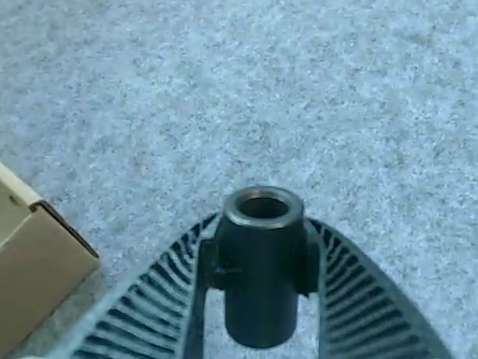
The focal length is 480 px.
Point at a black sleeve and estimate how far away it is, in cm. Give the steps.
Location: (259, 275)
Endpoints: (264, 186), (264, 348)
Span in the image = 348 - 186 = 162 px
Actual span ≈ 4.1 cm
Distance = focal length * actual span / span in the image = 480 * 4.1 / 162 = 12.1 cm
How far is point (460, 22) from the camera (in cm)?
26.9
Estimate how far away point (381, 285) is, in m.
0.10
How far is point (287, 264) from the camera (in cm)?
11.6
